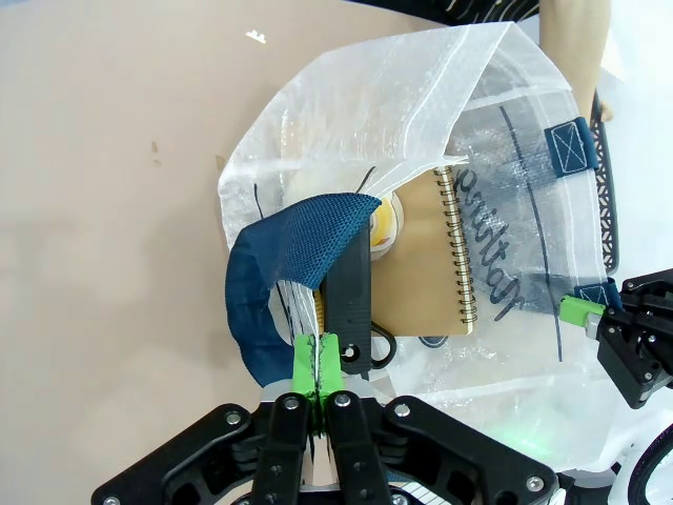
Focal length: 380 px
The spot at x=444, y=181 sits 22 cm from the camera.
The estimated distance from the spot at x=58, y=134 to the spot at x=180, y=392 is 25 cm.
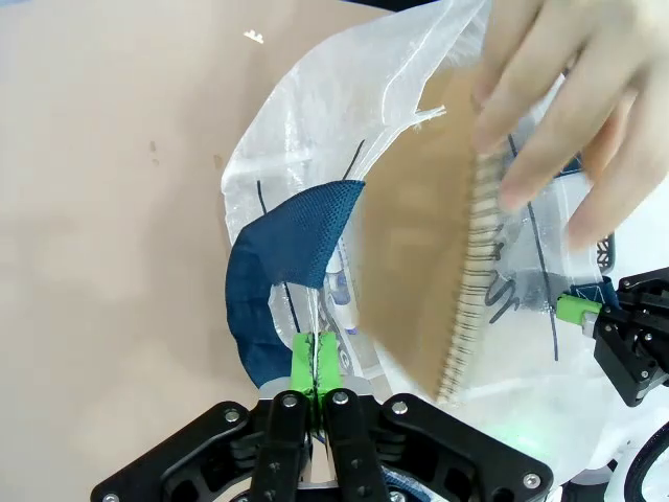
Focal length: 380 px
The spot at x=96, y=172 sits 26 cm from the camera.
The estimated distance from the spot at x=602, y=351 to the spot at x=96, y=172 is 38 cm.
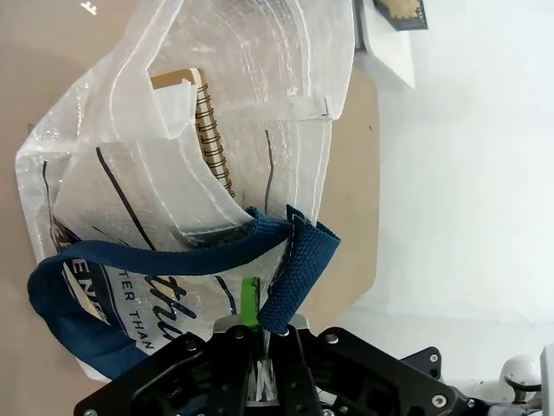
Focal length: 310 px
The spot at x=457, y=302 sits 118 cm from the camera.
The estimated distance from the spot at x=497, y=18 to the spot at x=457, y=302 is 121 cm.
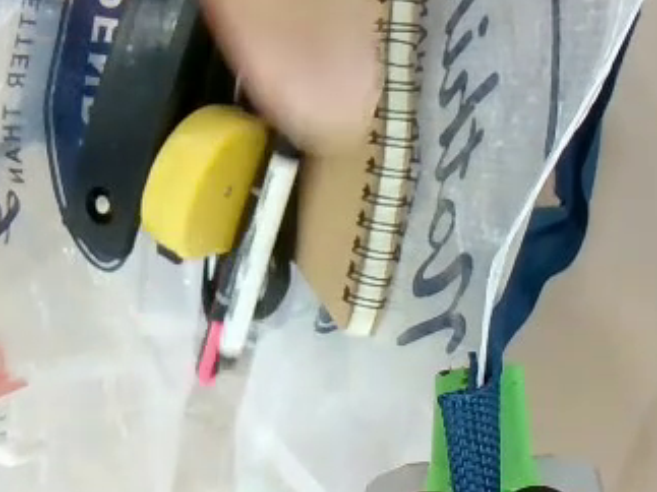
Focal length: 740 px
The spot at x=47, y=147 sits 22 cm from the camera.
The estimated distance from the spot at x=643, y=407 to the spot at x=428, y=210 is 22 cm.
